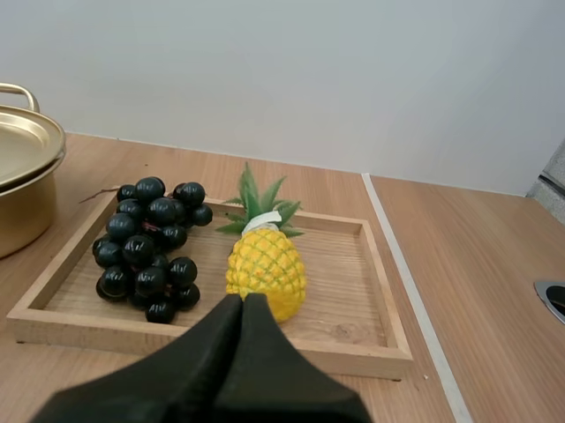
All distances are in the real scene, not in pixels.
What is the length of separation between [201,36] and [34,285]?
316 millimetres

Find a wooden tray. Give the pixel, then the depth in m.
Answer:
[385,292], 0.279 m

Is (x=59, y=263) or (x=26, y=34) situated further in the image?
(x=26, y=34)

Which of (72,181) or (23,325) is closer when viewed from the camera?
(23,325)

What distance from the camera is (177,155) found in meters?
0.462

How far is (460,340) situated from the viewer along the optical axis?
0.917ft

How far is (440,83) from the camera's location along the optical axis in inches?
17.04

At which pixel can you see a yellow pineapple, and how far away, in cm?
(265, 267), 22.5 cm

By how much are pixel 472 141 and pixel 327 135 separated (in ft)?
0.676

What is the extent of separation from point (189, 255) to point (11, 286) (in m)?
0.132

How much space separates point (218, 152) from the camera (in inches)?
19.10

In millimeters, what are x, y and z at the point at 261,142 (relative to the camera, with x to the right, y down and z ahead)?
(-32, -101, 477)

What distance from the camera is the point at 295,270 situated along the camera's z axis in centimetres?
23.2

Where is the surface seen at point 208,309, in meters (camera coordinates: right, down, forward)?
(-0.057, 0.072, 0.258)

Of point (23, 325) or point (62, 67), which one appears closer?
point (23, 325)

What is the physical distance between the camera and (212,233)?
0.330 m

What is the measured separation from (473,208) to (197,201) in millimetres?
380

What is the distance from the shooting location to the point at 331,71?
424 millimetres

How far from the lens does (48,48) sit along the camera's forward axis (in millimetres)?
404
